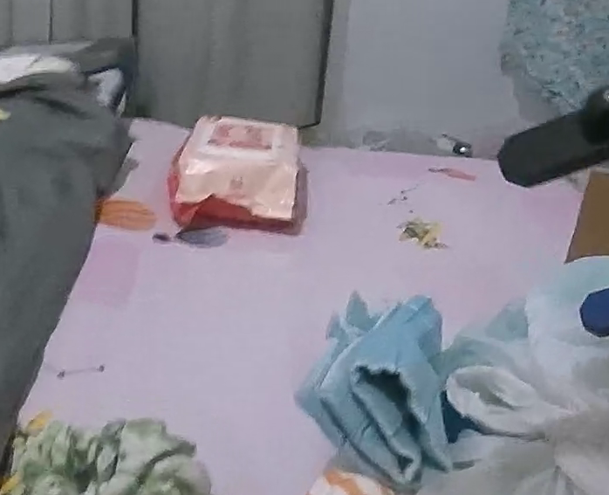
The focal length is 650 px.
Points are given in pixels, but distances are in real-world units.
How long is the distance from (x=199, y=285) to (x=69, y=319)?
104 millimetres

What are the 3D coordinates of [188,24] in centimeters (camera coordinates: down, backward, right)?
(-85.2, -232.1, -41.5)

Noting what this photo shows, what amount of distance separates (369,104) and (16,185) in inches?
77.70

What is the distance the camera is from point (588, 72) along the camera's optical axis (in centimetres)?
169.6

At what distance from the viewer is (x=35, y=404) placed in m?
0.316

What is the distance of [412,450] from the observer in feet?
0.860

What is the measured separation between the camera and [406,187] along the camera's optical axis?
0.704m

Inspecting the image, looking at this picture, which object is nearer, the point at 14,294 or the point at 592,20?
the point at 14,294

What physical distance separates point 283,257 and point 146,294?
0.407 ft

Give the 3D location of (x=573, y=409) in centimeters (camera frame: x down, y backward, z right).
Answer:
(6.2, -24.8, 11.3)

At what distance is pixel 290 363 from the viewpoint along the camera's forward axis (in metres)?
0.392

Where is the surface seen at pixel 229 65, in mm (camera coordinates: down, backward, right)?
(-701, -2395, -272)

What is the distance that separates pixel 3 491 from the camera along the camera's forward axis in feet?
0.855

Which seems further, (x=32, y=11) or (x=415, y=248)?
(x=32, y=11)

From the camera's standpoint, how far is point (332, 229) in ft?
1.917

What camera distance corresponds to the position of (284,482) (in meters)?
0.302

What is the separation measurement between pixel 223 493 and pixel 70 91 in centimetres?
48.6

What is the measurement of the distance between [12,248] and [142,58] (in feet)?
7.040

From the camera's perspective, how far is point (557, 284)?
332 millimetres

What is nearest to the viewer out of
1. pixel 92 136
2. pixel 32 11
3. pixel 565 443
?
pixel 565 443

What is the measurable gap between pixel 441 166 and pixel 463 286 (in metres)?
0.315

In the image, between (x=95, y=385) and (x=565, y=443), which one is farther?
(x=95, y=385)

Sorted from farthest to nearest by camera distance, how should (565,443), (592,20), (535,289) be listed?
(592,20) > (535,289) > (565,443)
